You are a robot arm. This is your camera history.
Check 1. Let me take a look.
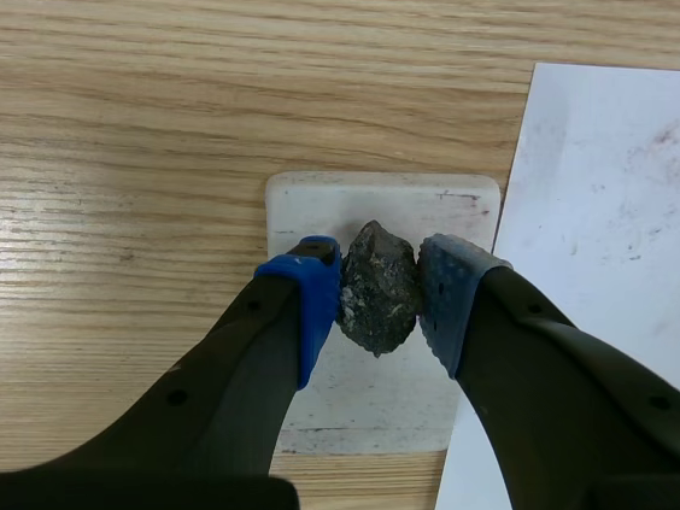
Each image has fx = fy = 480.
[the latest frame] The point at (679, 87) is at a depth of 12.3 cm.
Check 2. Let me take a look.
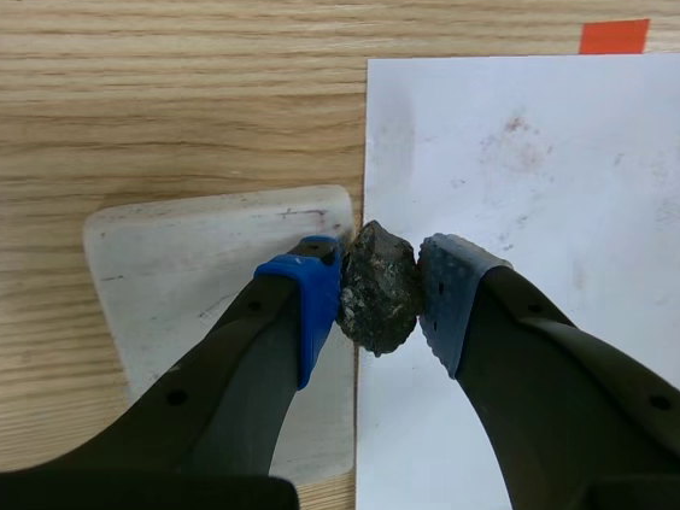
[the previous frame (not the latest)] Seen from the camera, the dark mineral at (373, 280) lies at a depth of 12.7 cm.
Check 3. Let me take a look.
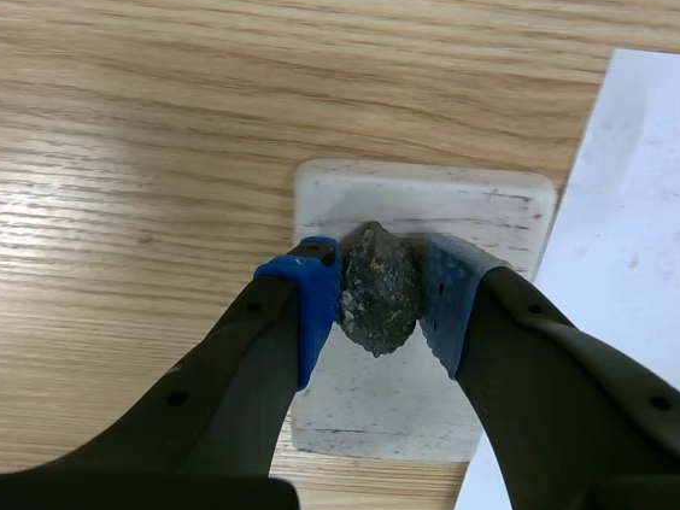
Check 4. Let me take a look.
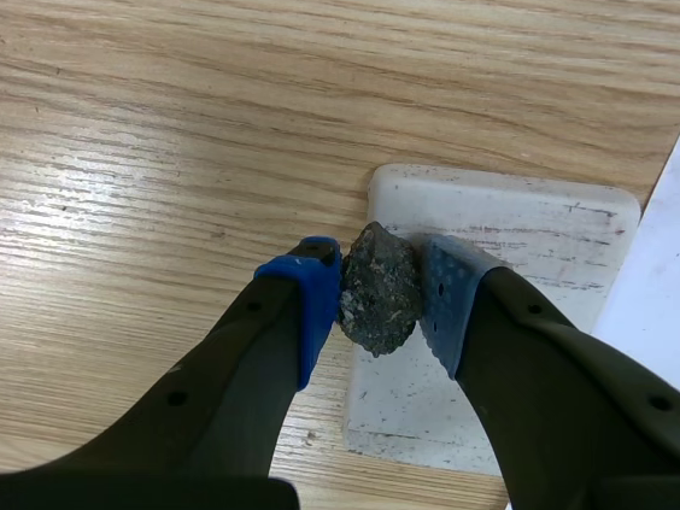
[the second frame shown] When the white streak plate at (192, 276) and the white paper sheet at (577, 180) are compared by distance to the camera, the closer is the white streak plate.
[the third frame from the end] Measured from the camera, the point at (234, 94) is 10.5 cm away.
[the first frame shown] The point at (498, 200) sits 12.3 cm from the camera.
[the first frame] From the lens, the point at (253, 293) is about 10.5 cm away.
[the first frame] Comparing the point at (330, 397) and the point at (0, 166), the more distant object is the point at (330, 397).
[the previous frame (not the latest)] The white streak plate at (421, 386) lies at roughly 13.9 cm from the camera.
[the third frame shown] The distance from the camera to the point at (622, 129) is 11.0 cm.
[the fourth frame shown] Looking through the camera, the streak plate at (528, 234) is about 10.9 cm away.
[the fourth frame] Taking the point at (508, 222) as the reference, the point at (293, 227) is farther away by 2.0 cm.
